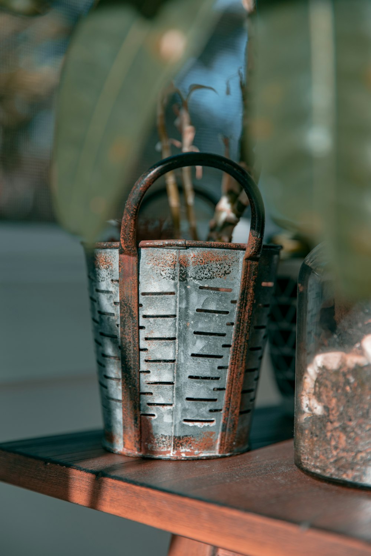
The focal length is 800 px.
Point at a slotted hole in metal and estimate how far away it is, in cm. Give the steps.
Pixel: (212, 311)
Endpoints: (196, 310), (228, 313)
Apparent span = √((228 - 196)² + (313 - 310)²) = 32 px
Physical span ≈ 2.3 cm
Depth = focal length · physical span / apparent span = 800 · 2.3 / 32 = 57.5 cm
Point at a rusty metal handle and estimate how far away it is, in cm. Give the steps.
Pixel: (193, 161)
Endpoints: (127, 200), (260, 195)
Apparent span = √((260 - 127)² + (200 - 195)²) = 133 px
Physical span ≈ 9.1 cm
Depth = focal length · physical span / apparent span = 800 · 9.1 / 133 = 54.7 cm
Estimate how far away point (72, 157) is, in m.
0.365
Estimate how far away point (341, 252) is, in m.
0.318
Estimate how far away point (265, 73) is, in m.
0.335
